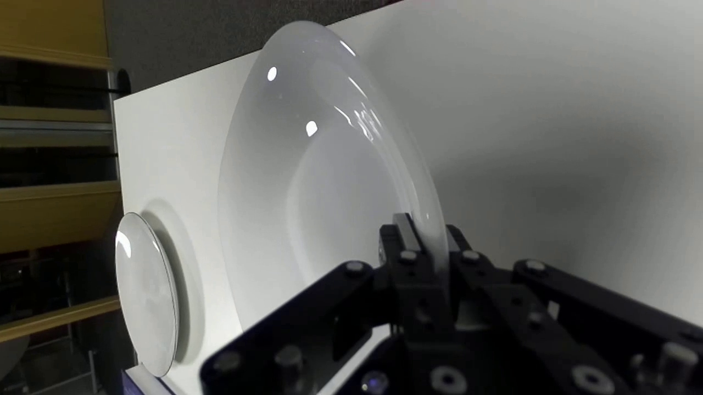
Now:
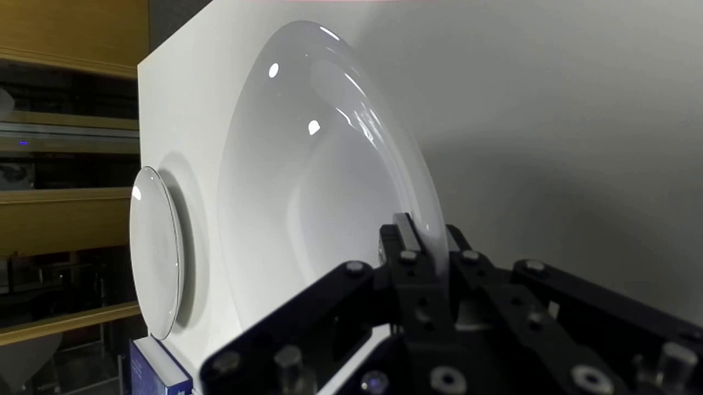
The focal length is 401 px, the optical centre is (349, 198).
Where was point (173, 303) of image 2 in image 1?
[171, 343]
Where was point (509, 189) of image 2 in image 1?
hidden
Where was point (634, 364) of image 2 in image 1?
on the gripper
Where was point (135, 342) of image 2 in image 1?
[127, 372]
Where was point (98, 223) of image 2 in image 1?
[59, 220]
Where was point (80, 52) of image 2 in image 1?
[27, 40]
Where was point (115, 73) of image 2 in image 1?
[73, 62]
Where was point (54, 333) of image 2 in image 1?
[21, 336]
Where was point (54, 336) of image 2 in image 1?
[21, 339]
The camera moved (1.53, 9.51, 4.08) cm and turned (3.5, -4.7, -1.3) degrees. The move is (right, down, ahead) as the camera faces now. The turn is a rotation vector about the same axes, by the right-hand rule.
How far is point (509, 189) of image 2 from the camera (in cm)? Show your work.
Same point in image 1: hidden, so can't triangulate
Depth by eye ≈ 18.9 cm
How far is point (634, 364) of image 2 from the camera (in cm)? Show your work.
Same point in image 1: it moves with the camera, so can't triangulate
Depth by eye ≈ 10.2 cm
